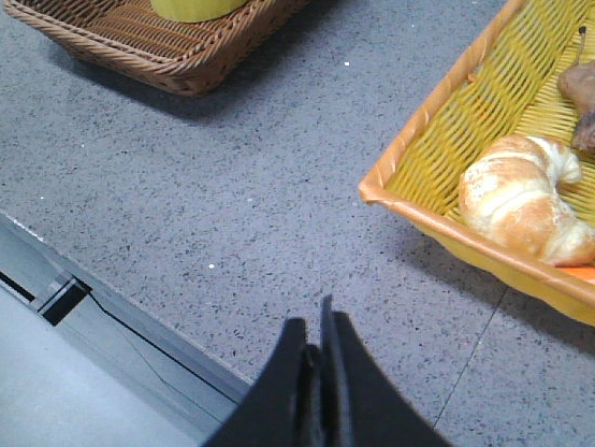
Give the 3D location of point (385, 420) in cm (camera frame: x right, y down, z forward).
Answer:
(1.2, 2.7, 7.4)

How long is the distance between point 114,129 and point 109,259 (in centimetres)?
14.1

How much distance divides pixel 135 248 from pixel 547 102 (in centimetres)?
34.0

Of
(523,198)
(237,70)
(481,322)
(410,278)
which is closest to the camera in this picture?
(523,198)

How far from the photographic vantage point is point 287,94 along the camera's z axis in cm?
47.6

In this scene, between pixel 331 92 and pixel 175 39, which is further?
pixel 175 39

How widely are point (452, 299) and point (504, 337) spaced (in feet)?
0.12

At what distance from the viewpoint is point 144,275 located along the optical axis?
1.227 ft

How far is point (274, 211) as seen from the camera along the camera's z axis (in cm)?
39.6

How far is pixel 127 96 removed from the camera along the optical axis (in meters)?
0.50

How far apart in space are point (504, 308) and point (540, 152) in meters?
0.10

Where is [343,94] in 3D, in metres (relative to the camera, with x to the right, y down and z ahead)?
(0.041, -0.115, 0.469)

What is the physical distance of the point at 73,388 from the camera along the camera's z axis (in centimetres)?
125.4

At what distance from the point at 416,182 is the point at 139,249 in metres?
0.20

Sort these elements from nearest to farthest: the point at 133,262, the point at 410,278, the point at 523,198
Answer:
the point at 523,198, the point at 410,278, the point at 133,262

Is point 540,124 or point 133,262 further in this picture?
point 540,124

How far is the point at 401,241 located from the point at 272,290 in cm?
9.6

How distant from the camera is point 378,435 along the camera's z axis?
0.07 meters

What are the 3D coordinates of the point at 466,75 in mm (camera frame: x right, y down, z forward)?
(121, -106, 377)

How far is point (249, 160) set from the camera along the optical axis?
431mm

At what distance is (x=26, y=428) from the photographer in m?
1.21

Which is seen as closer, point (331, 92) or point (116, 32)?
point (331, 92)

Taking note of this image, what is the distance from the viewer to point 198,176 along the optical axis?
42.6cm
